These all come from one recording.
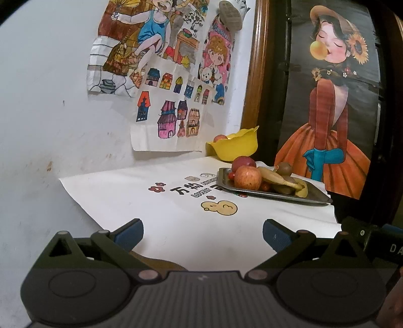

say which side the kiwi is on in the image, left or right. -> right
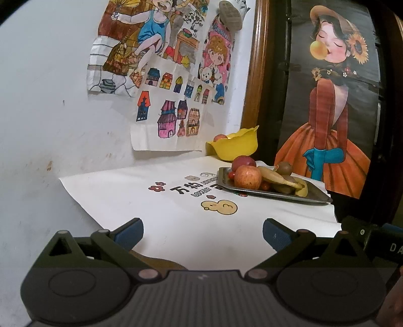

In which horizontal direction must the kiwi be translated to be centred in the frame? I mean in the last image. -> left
